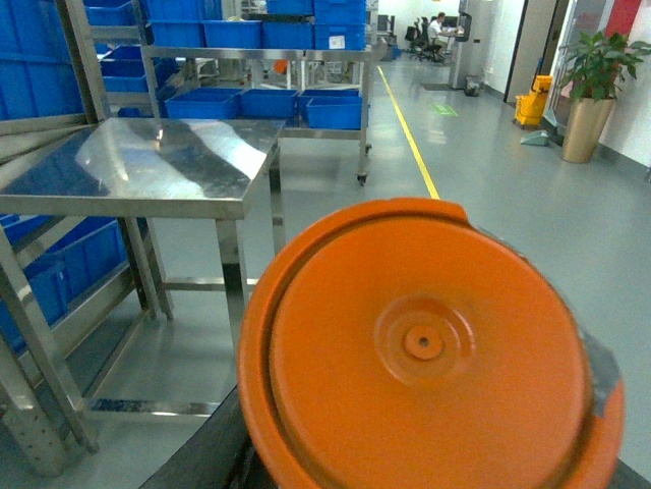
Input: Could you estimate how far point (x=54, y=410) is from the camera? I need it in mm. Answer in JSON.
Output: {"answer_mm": 1232}
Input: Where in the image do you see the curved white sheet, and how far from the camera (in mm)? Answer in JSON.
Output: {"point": null, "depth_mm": null}
